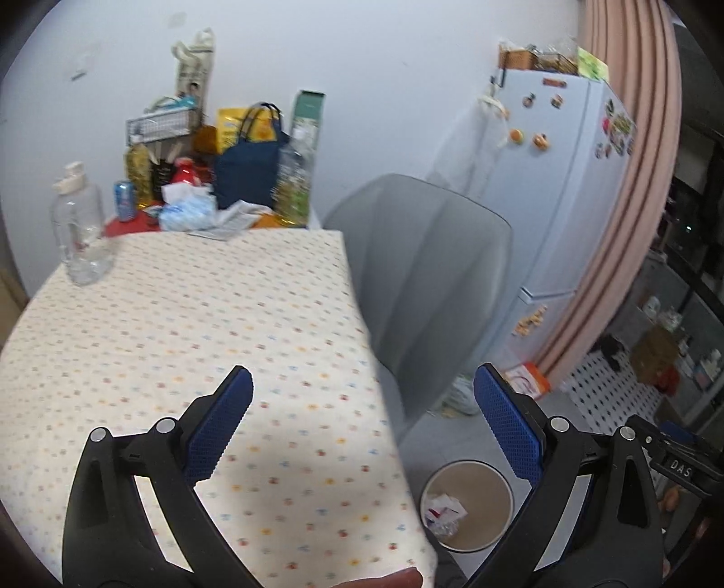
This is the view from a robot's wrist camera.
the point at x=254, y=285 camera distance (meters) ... 0.434
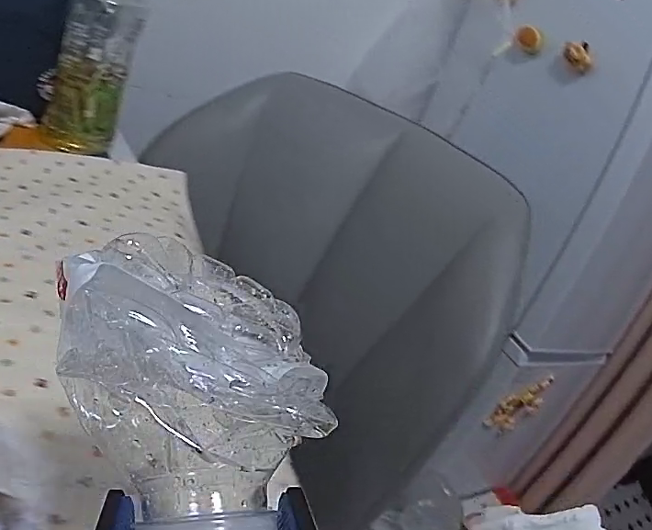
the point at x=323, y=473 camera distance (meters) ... 0.588
